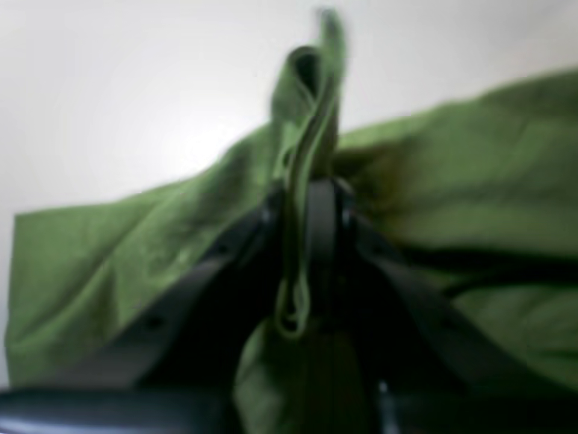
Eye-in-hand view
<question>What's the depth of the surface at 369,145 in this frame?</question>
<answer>0.184 m</answer>
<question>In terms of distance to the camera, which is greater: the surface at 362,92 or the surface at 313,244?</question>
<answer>the surface at 362,92</answer>
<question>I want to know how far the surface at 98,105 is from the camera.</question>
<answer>0.253 m</answer>
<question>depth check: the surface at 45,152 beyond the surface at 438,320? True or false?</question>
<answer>true</answer>
